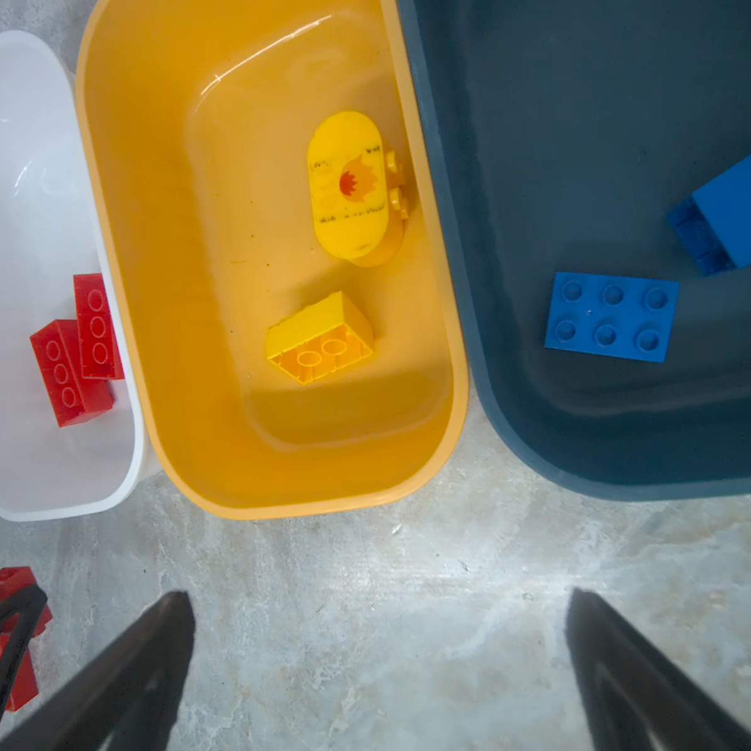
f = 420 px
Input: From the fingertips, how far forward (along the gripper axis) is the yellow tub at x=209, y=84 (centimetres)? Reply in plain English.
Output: The forward offset of the yellow tub at x=209, y=84 from the gripper's fingertips along the tool axis is 23.3cm.
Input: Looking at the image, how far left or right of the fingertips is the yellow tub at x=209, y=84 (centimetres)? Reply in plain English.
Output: Laterally, the yellow tub at x=209, y=84 lies away from the gripper tips by 9.8cm left.
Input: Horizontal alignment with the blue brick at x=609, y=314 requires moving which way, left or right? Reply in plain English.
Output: In the photo, the blue brick at x=609, y=314 is found to the right of the gripper.
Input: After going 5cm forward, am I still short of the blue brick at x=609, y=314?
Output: Yes
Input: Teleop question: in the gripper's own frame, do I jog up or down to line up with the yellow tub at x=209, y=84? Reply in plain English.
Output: For pointing at the yellow tub at x=209, y=84, the required vertical shift in the gripper's frame is up.
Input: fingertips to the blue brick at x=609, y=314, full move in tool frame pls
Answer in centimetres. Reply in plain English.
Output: Measured from the fingertips in the end effector's frame, the blue brick at x=609, y=314 lies 10.1cm right, 2.8cm up and 11.0cm forward.
